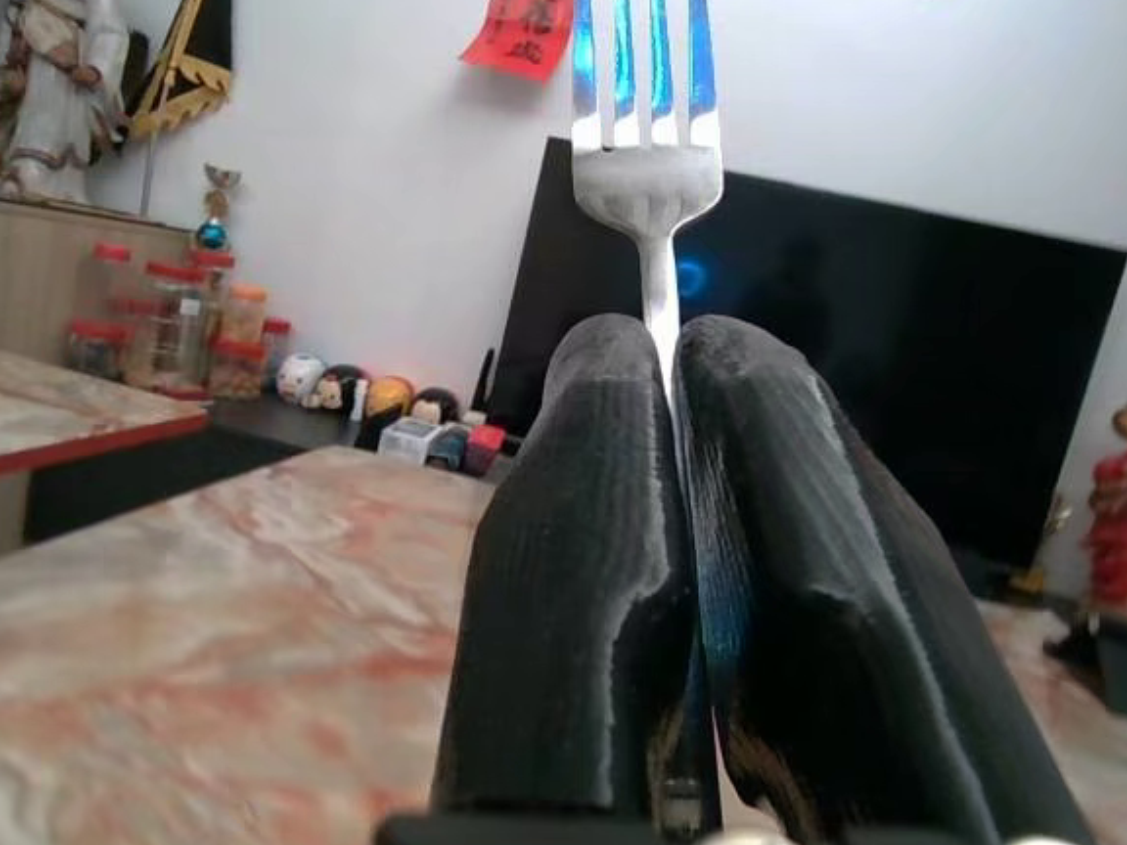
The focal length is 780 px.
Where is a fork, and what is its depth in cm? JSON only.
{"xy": [634, 188], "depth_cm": 11.8}
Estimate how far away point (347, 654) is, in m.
0.429
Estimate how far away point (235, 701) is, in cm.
36.4
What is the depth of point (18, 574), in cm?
44.2
